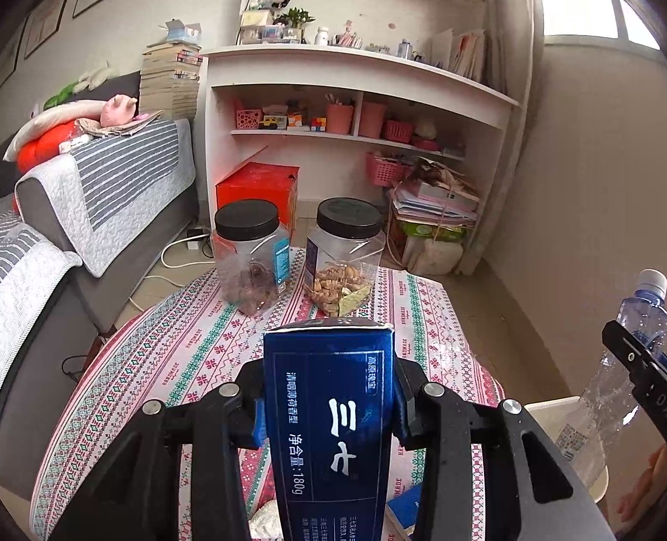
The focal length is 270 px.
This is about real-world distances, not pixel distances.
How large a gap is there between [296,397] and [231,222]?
301 millimetres

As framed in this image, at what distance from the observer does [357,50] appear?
0.509 meters

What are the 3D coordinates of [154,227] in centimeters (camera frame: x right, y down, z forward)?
(-63.5, -15.3, 78.1)

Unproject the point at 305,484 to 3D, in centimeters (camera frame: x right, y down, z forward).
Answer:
(-1.0, 7.3, 6.9)

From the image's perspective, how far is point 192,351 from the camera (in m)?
0.337

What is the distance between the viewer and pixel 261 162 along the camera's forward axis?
1.103 metres

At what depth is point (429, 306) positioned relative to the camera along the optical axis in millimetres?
471

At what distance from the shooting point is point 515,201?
825mm

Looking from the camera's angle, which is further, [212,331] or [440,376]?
[212,331]

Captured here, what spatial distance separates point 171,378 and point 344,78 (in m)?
0.791

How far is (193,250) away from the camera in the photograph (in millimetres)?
971

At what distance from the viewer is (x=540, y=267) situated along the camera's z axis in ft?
2.277

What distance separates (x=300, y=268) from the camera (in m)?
0.509

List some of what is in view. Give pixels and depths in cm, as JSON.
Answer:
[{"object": "blue box", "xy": [333, 420], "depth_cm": 7.5}]

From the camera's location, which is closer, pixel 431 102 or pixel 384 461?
pixel 384 461

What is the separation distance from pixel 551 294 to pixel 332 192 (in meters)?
1.029

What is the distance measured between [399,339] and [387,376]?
334 millimetres

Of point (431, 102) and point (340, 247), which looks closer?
point (340, 247)
